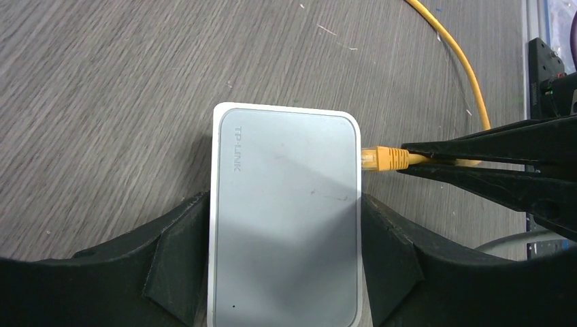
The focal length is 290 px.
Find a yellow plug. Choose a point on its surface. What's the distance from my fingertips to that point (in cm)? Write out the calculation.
Where the fingertips would meet: pixel (283, 200), depth ≈ 14.9 cm
Yellow plug: pixel (381, 158), depth ≈ 15.4 cm
Forward = object depth - fingertip depth = 15.4 - 14.9 = 0.5 cm
Right of the fingertips ≈ 5.1 cm
Down from the fingertips ≈ -2.2 cm
Total distance = sqrt(forward^2 + right^2 + down^2) = sqrt(0.5^2 + 5.1^2 + (-2.2)^2) = 5.6 cm
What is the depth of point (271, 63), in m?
0.19
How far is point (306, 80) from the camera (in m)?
0.20
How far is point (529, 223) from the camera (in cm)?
29.3
